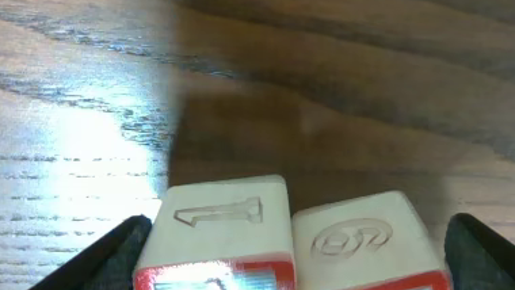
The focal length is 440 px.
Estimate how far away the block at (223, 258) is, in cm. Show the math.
Actual size ≈ 2.8 cm
Edge pixels: (137, 265), (292, 254)
Size in the image = √((292 − 137)² + (265 − 254)²) = 155 px
Depth = focal length × actual size / size in the image = 440 × 2.8 / 155 = 7.9 cm
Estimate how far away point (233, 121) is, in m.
0.10
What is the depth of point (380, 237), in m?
0.09
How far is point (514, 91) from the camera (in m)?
0.11
